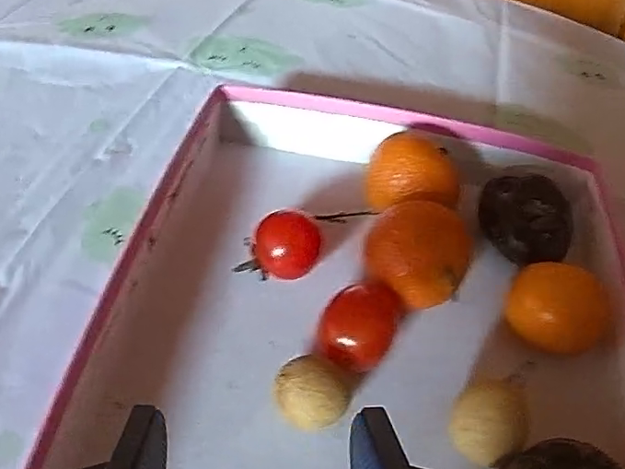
The real-world distance between the yellow-green fruit located at (491, 420) and the red tomato located at (287, 238) is approximately 0.094 m.
Looking through the camera, the yellow-green fruit located at (491, 420) is about 0.157 m away.
To fit around the small round yellow fruit located at (313, 392), the fingers should spread 0.022 m.
Measured across, the red tomato located at (287, 238) comes to 0.024 m.
